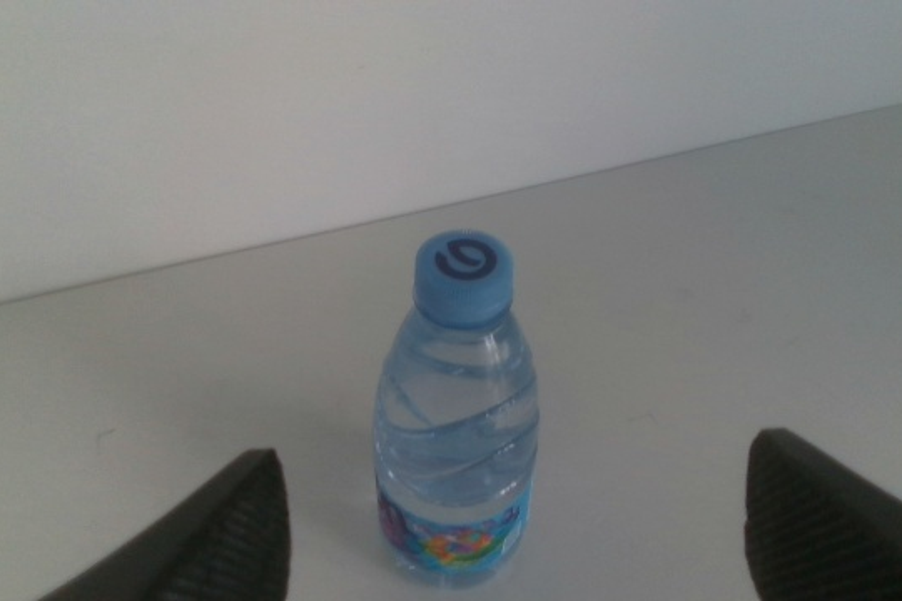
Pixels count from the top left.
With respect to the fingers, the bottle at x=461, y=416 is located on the left.
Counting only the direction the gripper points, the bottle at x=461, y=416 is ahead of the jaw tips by 0.13 m.
